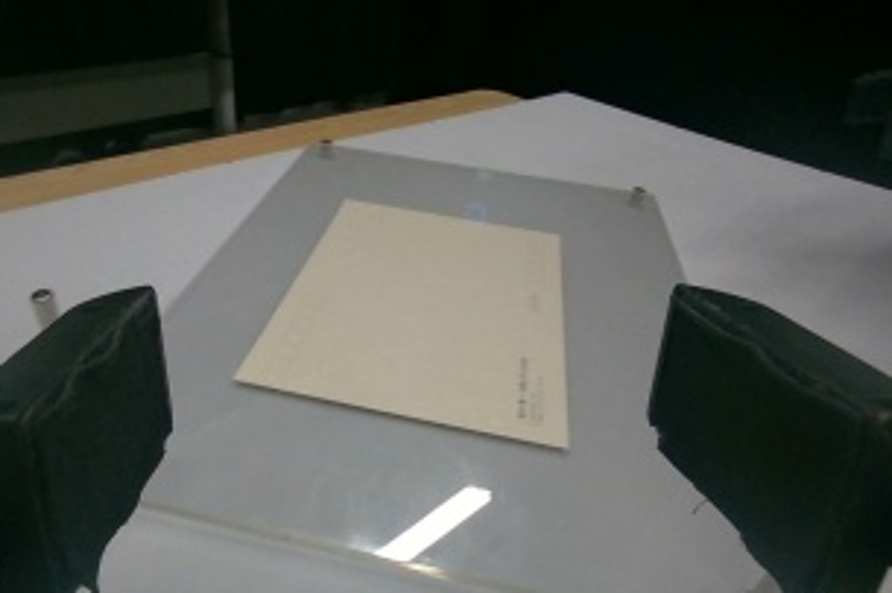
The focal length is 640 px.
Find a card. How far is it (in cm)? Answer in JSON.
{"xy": [416, 311], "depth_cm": 30.6}
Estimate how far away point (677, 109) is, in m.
0.892
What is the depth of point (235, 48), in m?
2.219
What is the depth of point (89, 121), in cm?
164.3
